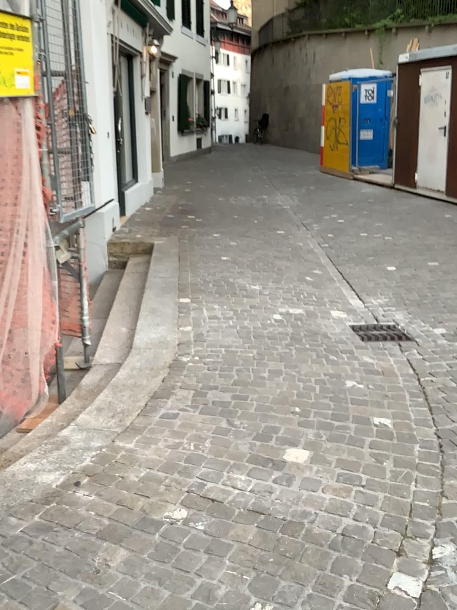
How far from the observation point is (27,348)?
3965mm

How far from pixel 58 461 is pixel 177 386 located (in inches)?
37.6

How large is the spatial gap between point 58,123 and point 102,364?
1550 millimetres

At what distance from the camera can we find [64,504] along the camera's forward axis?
8.73 feet

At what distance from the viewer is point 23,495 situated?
2717 millimetres

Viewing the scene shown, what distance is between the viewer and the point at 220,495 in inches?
108

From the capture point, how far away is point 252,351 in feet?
14.2

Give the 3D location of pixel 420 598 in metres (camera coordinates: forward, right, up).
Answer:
(2.20, 0.63, -0.96)

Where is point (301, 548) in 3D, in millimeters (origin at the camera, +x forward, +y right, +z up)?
(2430, 264, -875)

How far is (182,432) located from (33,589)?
3.84 feet

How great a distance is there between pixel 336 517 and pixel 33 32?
2.88 meters

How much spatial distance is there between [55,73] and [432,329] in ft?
10.1

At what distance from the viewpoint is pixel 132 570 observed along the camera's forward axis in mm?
2310

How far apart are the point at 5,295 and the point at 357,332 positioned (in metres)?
2.40

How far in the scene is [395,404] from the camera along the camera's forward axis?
3622mm

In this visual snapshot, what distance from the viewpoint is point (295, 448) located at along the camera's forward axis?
10.2 feet

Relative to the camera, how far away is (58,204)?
4.08 m

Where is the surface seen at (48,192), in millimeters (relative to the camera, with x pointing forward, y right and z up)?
(3940, -1061, 666)
